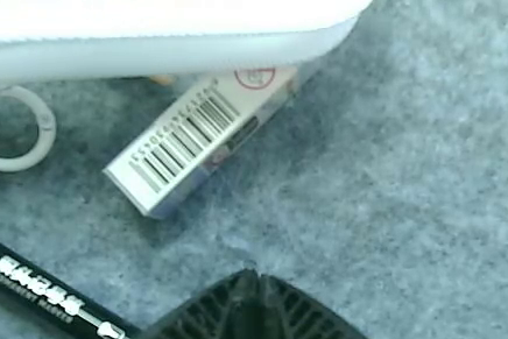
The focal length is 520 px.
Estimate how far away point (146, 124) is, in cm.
14.1
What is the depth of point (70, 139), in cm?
14.1
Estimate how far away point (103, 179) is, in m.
0.139
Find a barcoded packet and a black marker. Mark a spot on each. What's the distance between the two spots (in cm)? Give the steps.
Barcoded packet: pixel (199, 140), depth ≈ 12.4 cm
Black marker: pixel (18, 274), depth ≈ 12.8 cm
Gap across the image ≈ 5.5 cm
Depth gap = 12.8 - 12.4 = 0.4 cm
Straight-line distance = sqrt(gap across the image^2 + depth gap^2) = sqrt(5.5^2 + 0.4^2) = 5.5 cm
